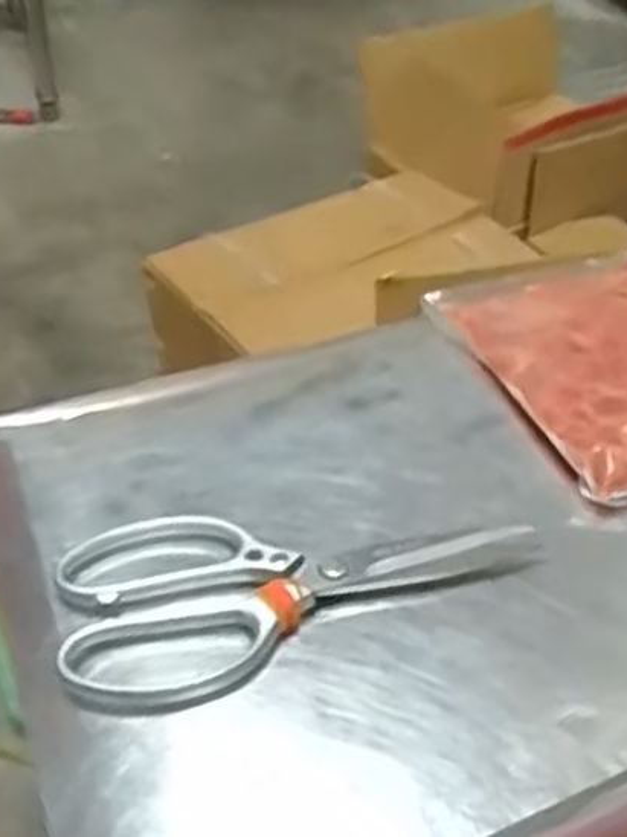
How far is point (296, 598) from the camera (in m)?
0.507
